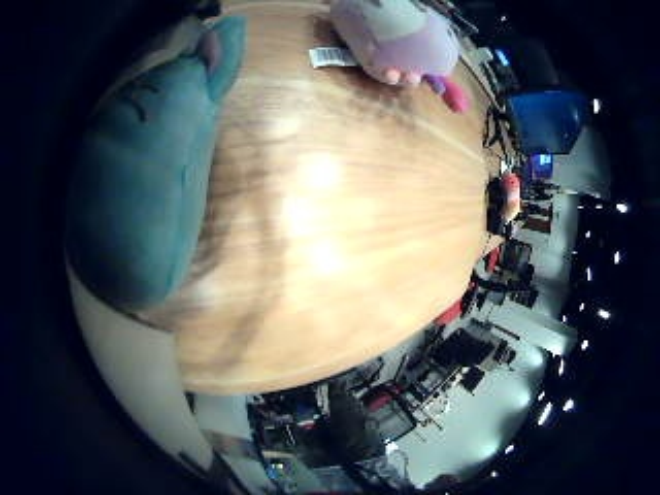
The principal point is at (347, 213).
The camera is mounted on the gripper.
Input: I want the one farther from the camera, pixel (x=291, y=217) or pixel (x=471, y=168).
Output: Pixel (x=471, y=168).
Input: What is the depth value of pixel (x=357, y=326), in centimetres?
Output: Approximately 15.8 centimeters.
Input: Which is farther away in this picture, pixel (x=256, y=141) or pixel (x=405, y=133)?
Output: Pixel (x=405, y=133).
